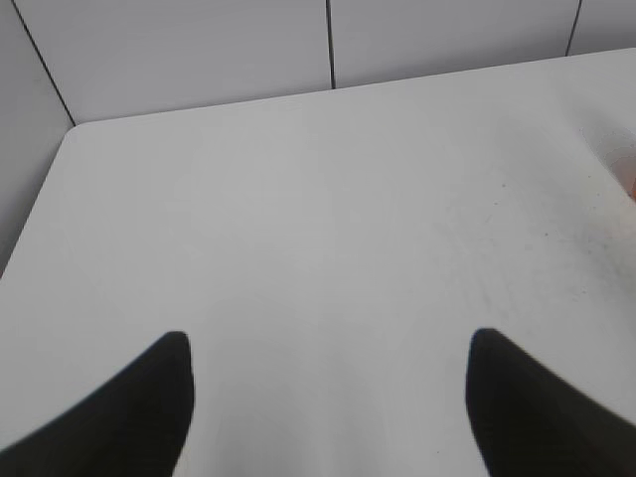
nearest to cam (pixel (559, 314)|pixel (492, 149)) = pixel (559, 314)
greater camera distance (pixel (507, 250), pixel (331, 88)) = pixel (331, 88)
distance from camera to pixel (390, 57) = 71.5 cm
depth of pixel (73, 413) = 8.5 cm
depth to pixel (331, 188) = 57.2 cm
range pixel (559, 314) to pixel (507, 250) = 8.0 cm
